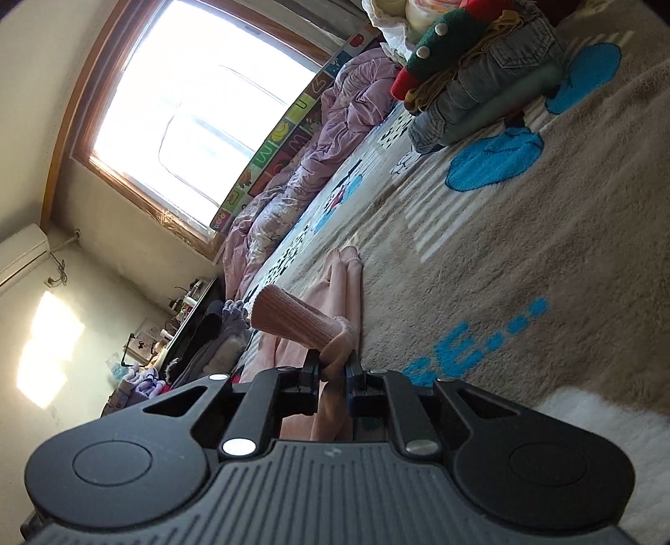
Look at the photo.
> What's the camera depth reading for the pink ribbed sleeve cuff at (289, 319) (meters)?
0.12 metres
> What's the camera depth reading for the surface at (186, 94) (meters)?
1.62 metres
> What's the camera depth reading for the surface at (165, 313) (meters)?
2.41 metres
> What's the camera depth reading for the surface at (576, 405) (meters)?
0.07 metres
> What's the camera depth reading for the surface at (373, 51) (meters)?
1.20 metres
